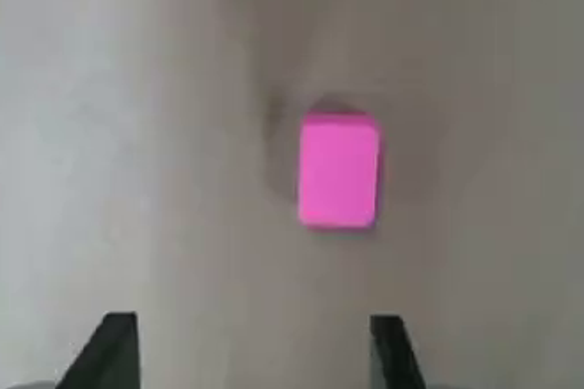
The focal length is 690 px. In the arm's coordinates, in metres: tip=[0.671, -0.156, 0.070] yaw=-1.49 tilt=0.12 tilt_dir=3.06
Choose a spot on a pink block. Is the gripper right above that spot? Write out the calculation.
Pink block: at (338, 167)
Where the gripper would land: (275, 219)
Gap right in the image ≈ 0.020 m
Gap up in the image ≈ 0.021 m
Image right, in the arm's axes = (cos(yaw), sin(yaw)) = (cos(-1.49), sin(-1.49)) = (0.081, -0.997)
Image up, in the arm's axes = (-sin(yaw), cos(yaw)) = (0.997, 0.081)
Move = gap right × image right + gap up × image up = 0.020 × (0.081, -0.997) + 0.021 × (0.997, 0.081) = (0.023, -0.018) m
Target = tip + move = (0.671, -0.156) + (0.023, -0.018) = (0.694, -0.174) m
Distance to move = √(0.023² + (-0.018)²) = 0.029 m
Lined up (within 0.02 m)? 0.029 ≥ 0.02, so no
